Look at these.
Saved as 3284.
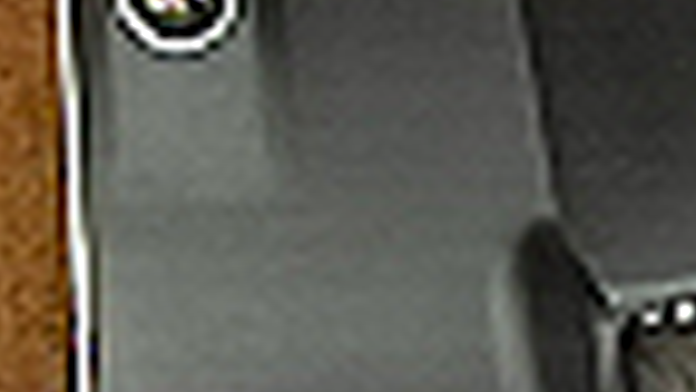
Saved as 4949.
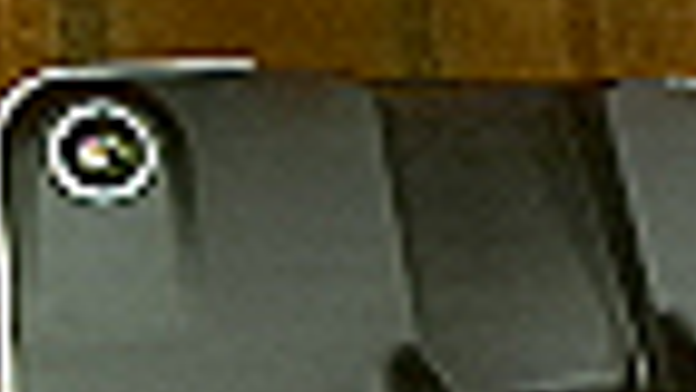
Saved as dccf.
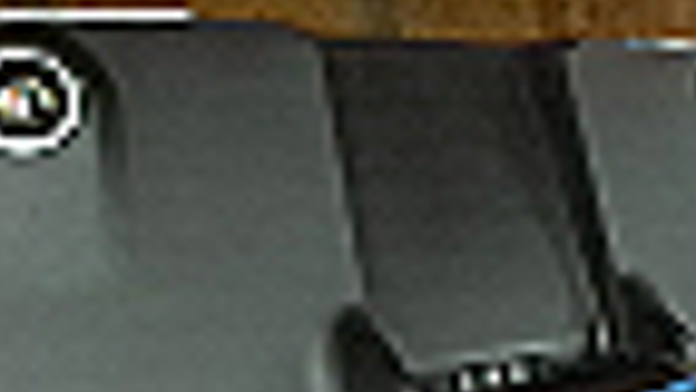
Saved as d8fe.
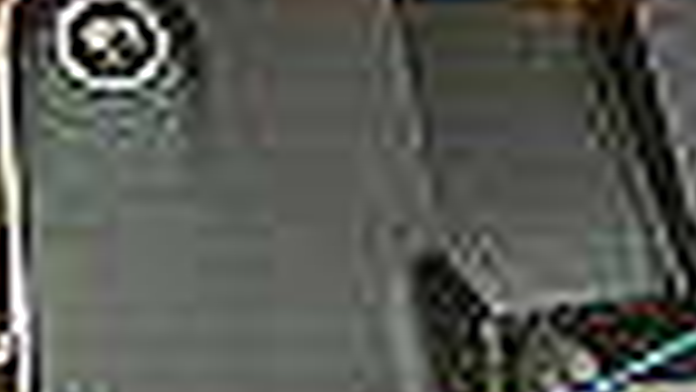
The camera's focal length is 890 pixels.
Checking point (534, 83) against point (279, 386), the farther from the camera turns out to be point (534, 83).
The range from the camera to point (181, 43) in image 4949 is 847 mm.
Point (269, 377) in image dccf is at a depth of 494 mm.
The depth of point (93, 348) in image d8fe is 464 mm.
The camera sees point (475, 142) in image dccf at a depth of 635 mm.
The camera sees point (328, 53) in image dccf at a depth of 622 mm.
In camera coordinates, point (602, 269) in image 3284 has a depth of 455 mm.
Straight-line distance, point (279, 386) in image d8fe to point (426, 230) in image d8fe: 124 mm.
